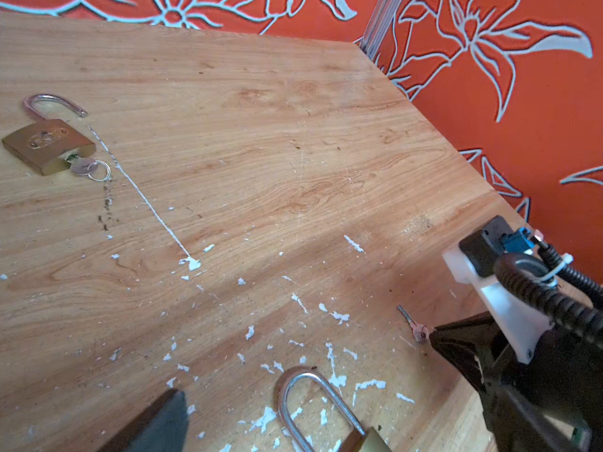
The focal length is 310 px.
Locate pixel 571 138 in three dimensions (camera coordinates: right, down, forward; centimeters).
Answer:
(48.6, -14.7, 51.0)

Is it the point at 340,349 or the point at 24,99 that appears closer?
the point at 340,349

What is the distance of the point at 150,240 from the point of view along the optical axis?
0.956 ft

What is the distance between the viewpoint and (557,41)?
49.3 centimetres

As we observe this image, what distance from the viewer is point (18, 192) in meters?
0.280

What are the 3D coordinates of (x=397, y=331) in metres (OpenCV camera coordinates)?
(0.102, 0.102, 0.317)

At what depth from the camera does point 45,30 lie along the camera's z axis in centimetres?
39.8

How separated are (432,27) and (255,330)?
699 millimetres

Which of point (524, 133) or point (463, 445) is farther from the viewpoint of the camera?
point (524, 133)

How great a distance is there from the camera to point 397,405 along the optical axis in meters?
0.273

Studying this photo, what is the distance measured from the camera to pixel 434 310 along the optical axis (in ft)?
1.140

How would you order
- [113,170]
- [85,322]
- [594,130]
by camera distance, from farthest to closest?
[594,130] → [113,170] → [85,322]

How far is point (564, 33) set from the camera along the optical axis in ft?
1.583

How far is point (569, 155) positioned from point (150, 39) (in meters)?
0.708

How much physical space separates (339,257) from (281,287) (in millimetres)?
78

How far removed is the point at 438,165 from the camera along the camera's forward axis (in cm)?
54.1

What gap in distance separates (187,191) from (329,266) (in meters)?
0.163

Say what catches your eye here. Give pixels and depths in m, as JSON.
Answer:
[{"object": "small padlock", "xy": [48, 145], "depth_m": 0.296}, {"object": "loose key", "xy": [412, 324], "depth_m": 0.326}]
